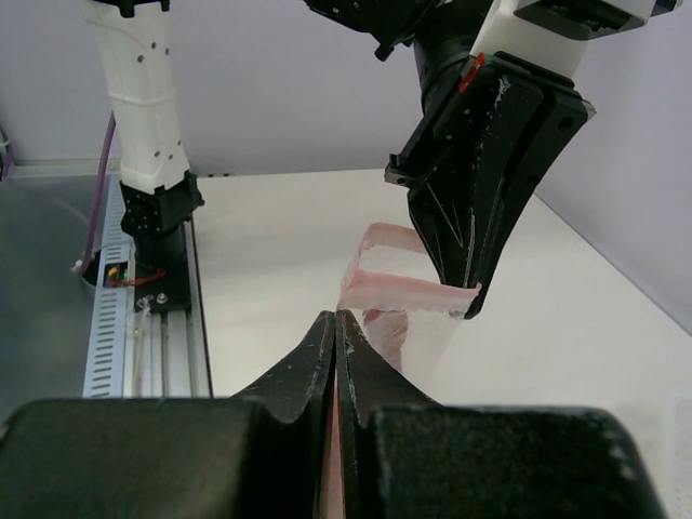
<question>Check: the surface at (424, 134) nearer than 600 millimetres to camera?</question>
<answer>yes</answer>
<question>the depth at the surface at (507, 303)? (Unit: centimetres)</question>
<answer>64.9</answer>
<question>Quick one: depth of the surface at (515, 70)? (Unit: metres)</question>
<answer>0.199</answer>
